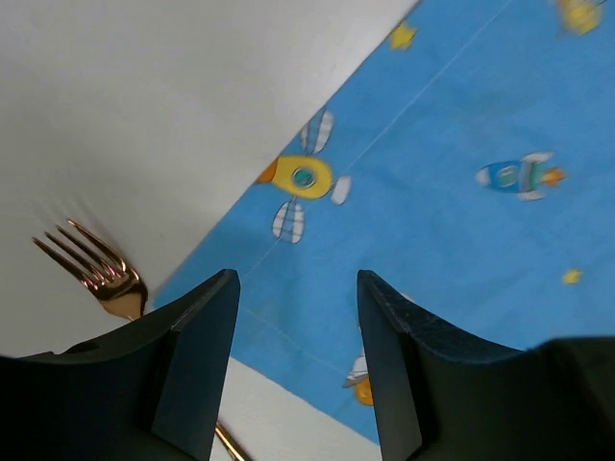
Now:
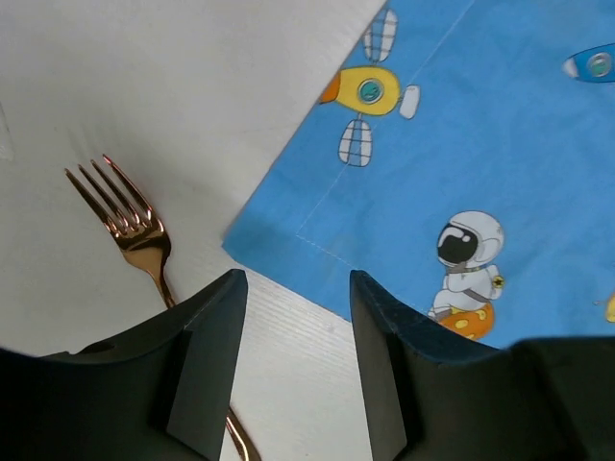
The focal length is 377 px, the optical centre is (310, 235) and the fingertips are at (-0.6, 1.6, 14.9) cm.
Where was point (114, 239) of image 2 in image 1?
[92, 292]
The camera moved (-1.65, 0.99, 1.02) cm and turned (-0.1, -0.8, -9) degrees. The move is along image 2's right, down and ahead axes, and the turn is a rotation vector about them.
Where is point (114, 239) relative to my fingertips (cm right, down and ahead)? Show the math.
In image 1: (92, 292)
Lens distortion: small, but there's too little parallax to triangulate reliably
Depth by eye ≈ 17.6 cm
Right of the camera = (x - centre x) * depth / focal length = (114 - 310) * 17.6 / 377 = -9.2 cm
Down from the camera = (y - centre y) * depth / focal length = (239 - 235) * 17.6 / 377 = 0.2 cm
Offset = (right, down, depth) - fingertips = (-9.2, 0.2, 17.6) - (-0.6, 1.6, 14.9) = (-8.6, -1.4, 2.7) cm
If I closed now, would that point be between the fingertips? no
